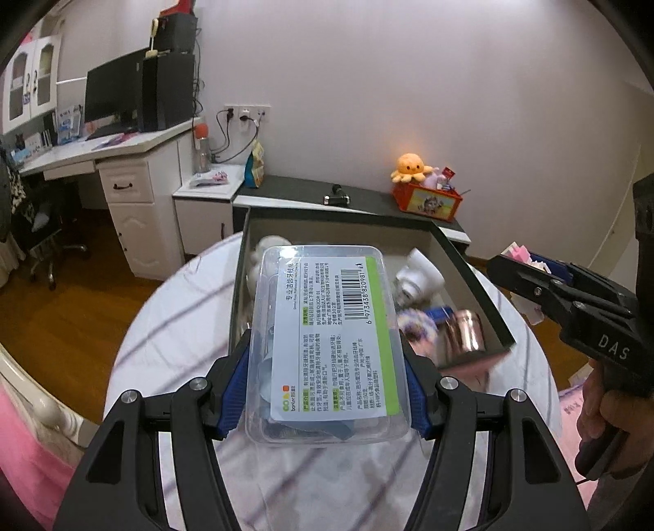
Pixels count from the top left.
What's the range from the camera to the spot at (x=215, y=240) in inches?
44.9 inches

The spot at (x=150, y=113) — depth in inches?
29.1 inches

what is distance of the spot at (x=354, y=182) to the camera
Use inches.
52.2 inches

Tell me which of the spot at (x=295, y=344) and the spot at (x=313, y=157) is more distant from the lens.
The spot at (x=313, y=157)

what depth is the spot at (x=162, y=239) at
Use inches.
37.7 inches

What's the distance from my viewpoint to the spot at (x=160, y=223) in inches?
36.2 inches

